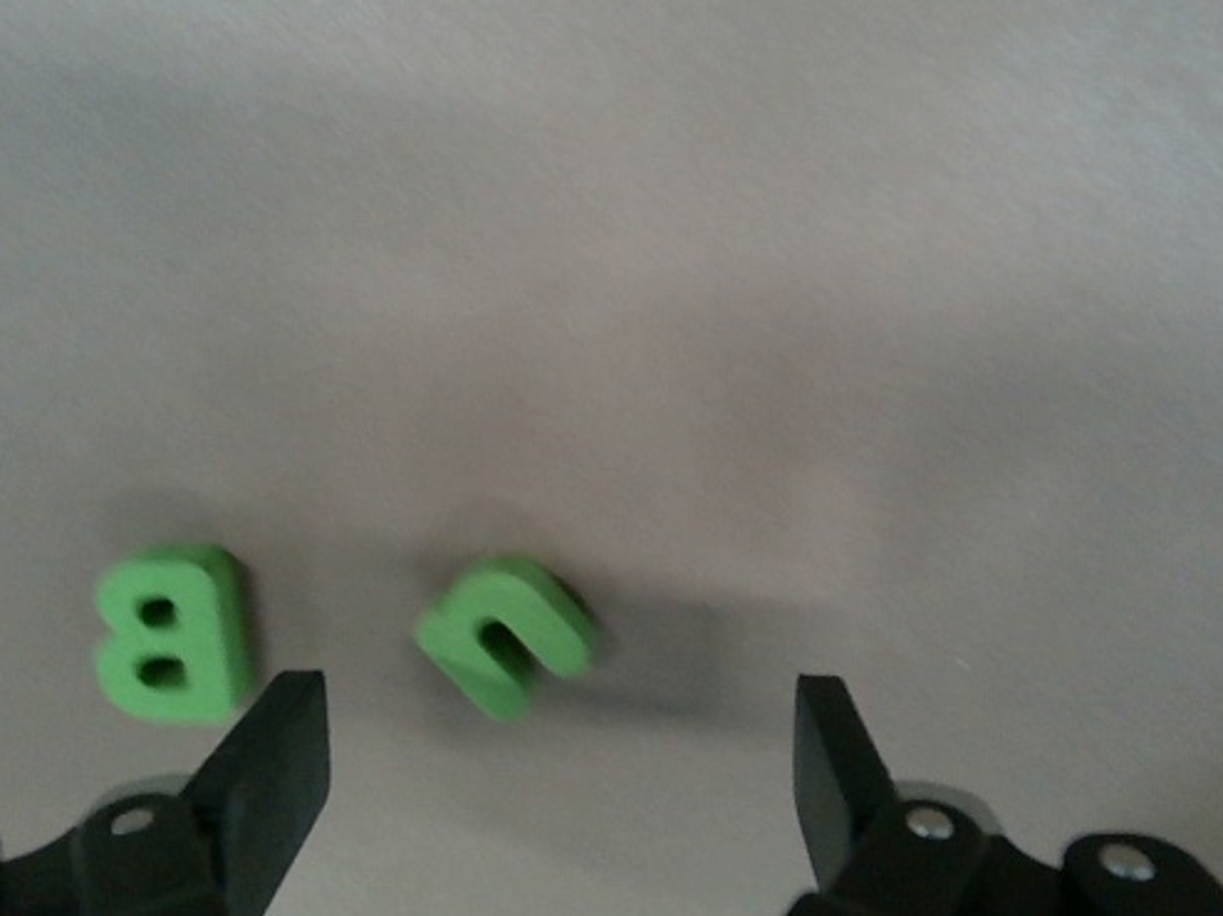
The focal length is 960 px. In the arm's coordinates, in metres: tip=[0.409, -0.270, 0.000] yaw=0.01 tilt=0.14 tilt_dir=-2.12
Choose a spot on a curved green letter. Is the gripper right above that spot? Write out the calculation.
Curved green letter: pixel (508, 635)
Spot straight below the gripper: (567, 709)
Offset right in the picture ~ -0.010 m
Offset up in the picture ~ 0.015 m
Picture right, in the arm's axes = (cos(yaw), sin(yaw)) = (cos(0.01), sin(0.01)) = (1.000, 0.010)
Picture up, in the arm's axes = (-sin(yaw), cos(yaw)) = (-0.010, 1.000)
Move = offset right * picture right + offset up * picture up = -0.010 * (1.000, 0.010) + 0.015 * (-0.010, 1.000) = (-0.010, 0.015) m
Goal = tip + move = (0.409, -0.270) + (-0.010, 0.015) = (0.399, -0.255) m
Distance to move = sqrt((-0.010)**2 + 0.015**2) = 0.018 m
Lined up (within 0.02 m)? 0.018 < 0.02, so yes
